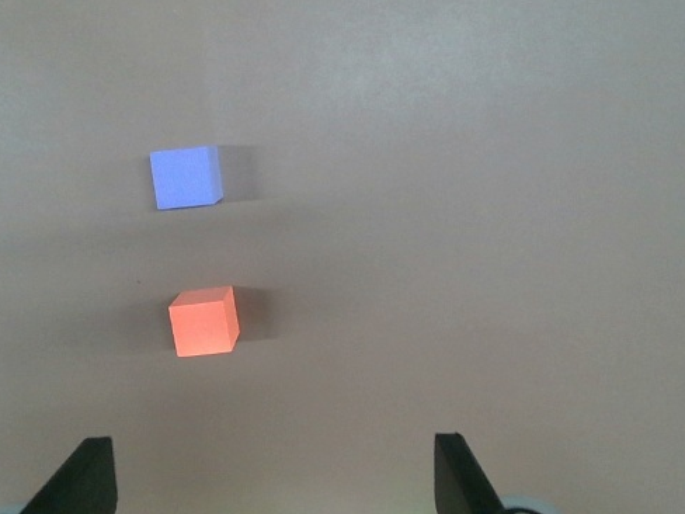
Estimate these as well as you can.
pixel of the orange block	(x=205, y=320)
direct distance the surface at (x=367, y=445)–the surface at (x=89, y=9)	24 inches
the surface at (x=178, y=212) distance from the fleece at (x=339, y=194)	not in view
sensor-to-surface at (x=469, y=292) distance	26 inches
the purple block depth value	22 inches
